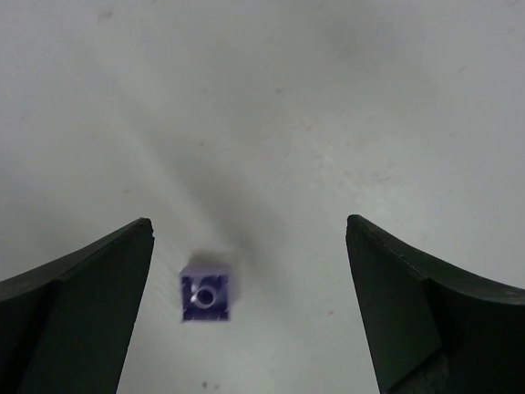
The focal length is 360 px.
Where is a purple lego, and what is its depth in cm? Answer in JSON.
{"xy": [203, 282], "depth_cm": 22.9}
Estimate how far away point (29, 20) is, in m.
0.241
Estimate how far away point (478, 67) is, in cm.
25.4
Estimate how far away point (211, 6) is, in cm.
24.6
